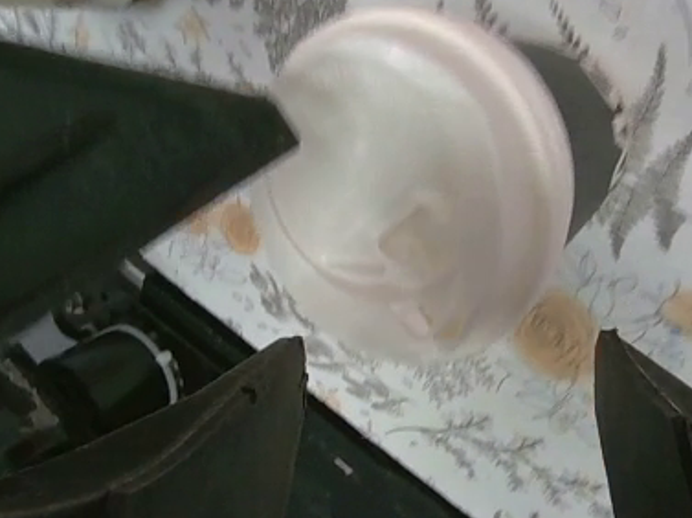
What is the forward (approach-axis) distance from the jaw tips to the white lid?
approximately 3.7 cm
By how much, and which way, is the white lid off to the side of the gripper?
0.8 cm to the left
